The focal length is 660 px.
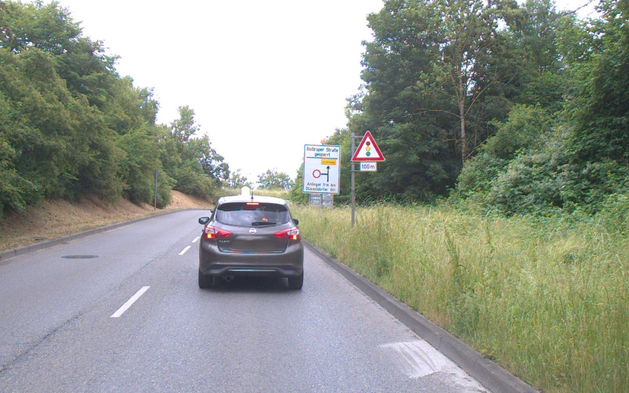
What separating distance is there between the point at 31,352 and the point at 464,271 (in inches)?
181

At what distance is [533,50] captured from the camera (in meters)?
42.2

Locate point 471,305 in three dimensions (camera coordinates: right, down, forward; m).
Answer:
(1.62, 1.08, 6.90)

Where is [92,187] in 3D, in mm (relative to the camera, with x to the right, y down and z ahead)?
(-13112, -474, 38783)

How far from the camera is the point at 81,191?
33162mm

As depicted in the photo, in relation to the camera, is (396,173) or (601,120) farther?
(396,173)

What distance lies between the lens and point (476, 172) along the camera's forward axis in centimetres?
2851

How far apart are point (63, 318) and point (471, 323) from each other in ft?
16.2

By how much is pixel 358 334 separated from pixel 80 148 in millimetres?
17444

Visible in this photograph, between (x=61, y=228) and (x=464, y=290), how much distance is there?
20.0 meters

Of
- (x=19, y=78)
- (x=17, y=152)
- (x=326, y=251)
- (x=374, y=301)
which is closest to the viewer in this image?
(x=374, y=301)

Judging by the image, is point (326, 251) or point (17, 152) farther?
point (17, 152)

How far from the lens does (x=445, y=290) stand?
793 cm

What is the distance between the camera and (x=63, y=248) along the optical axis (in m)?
17.6

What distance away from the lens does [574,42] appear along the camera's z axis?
67.9 ft

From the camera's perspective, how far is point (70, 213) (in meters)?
28.7

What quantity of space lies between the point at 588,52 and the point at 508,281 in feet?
54.3

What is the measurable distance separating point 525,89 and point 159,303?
112ft

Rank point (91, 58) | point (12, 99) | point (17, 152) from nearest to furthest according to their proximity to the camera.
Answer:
point (17, 152)
point (12, 99)
point (91, 58)

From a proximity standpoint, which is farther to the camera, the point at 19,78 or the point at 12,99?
the point at 19,78

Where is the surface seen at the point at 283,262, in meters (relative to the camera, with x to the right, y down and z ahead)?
(-0.50, 1.00, 10.60)

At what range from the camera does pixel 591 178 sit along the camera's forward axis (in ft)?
63.5

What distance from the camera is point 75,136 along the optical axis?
874 inches
